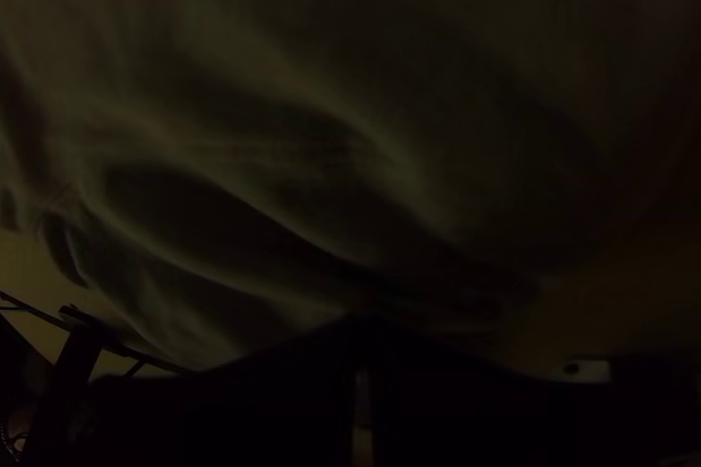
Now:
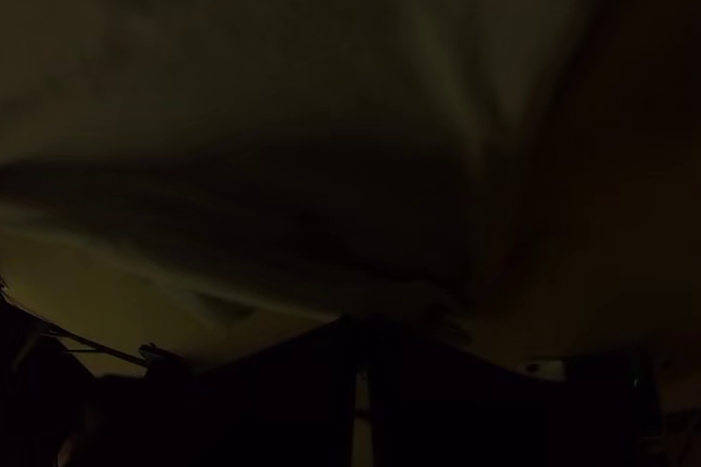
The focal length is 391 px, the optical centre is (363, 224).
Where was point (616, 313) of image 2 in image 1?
[689, 308]
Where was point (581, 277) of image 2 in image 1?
[681, 259]
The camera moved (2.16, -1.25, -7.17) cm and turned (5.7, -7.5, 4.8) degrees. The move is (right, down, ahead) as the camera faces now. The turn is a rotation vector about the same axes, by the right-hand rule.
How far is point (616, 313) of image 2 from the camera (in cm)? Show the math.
In image 1: (689, 308)
Lens distortion: too large to triangulate
Estimated depth ~ 16.5 cm
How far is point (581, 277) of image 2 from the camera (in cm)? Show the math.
In image 1: (681, 259)
Lens distortion: too large to triangulate
Estimated depth ~ 15.4 cm
